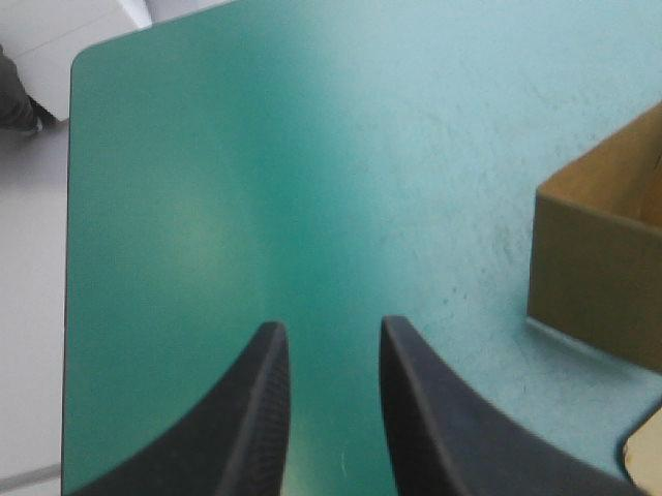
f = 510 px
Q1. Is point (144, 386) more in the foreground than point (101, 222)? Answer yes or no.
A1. Yes

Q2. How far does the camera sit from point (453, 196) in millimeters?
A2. About 470 mm.

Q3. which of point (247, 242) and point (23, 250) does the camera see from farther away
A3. Point (23, 250) sits farther back.

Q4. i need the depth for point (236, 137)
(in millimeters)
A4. Estimated at 552 mm.

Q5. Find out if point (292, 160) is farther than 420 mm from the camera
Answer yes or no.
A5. Yes

